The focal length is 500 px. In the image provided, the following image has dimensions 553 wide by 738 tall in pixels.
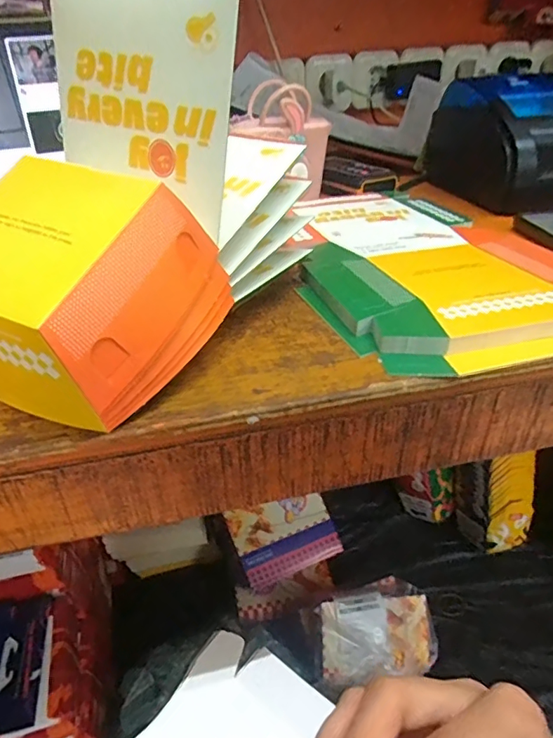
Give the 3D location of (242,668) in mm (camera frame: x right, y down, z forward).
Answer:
(-29, 255, 399)

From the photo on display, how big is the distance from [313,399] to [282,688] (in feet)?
0.931

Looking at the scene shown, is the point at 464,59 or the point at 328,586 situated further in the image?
the point at 464,59

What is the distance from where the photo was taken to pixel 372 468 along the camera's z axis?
10.99 inches

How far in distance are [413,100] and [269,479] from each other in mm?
708

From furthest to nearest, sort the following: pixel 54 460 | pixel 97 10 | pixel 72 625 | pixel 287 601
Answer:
pixel 287 601 > pixel 72 625 > pixel 97 10 > pixel 54 460

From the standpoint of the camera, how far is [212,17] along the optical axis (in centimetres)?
23.2

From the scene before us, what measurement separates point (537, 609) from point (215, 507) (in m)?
0.877

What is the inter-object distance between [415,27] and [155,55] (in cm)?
107.5

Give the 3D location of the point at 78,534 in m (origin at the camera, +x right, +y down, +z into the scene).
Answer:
(-0.104, 0.088, 0.252)

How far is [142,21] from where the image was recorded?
0.808ft

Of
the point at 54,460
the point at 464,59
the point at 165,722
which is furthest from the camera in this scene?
the point at 464,59

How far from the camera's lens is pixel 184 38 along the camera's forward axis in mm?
241

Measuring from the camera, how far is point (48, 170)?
0.813 feet

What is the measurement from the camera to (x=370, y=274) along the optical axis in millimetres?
358

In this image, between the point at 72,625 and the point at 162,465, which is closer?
the point at 162,465

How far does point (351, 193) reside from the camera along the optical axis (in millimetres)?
574

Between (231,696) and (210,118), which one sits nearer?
(210,118)

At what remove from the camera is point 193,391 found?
25.9 centimetres

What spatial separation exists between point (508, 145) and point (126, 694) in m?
0.852

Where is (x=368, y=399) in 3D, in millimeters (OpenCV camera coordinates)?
(46, 17, 254)

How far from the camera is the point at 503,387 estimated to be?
0.273 m

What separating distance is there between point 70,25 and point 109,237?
134mm
